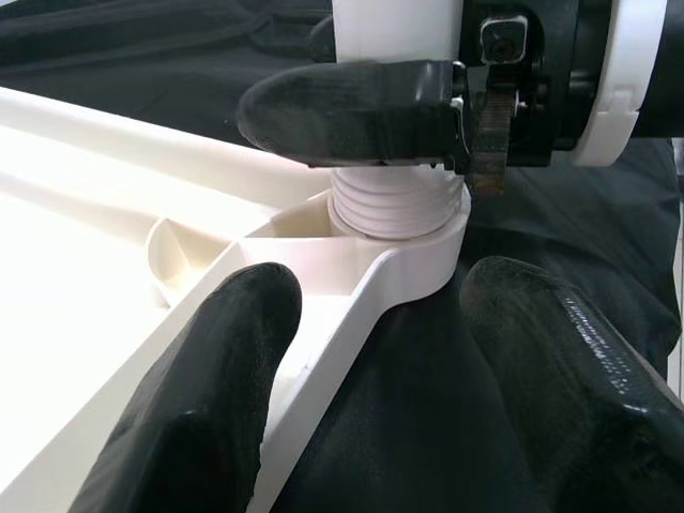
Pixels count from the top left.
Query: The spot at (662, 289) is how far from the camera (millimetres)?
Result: 156 millimetres
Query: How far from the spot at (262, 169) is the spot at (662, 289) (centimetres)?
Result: 15.3 centimetres
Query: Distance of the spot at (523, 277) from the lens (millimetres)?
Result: 81 millimetres
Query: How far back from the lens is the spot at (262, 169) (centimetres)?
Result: 16.6 centimetres
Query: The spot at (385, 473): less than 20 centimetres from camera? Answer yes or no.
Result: yes
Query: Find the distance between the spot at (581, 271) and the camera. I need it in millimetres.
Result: 163 millimetres
